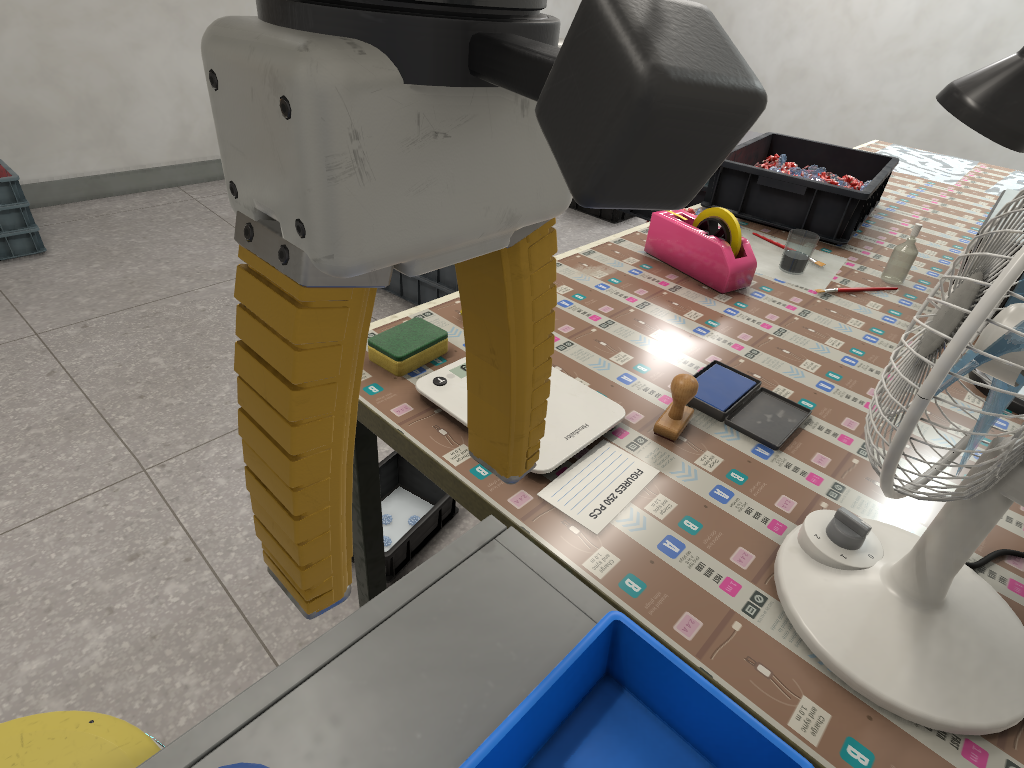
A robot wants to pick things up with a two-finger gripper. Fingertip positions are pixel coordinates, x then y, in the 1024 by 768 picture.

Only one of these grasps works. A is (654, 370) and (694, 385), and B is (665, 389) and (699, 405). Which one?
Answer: B

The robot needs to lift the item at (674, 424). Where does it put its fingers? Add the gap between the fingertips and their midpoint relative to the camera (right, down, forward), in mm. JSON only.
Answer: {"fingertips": [[661, 389], [702, 405]], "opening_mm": 51, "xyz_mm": [203, 16, 702]}

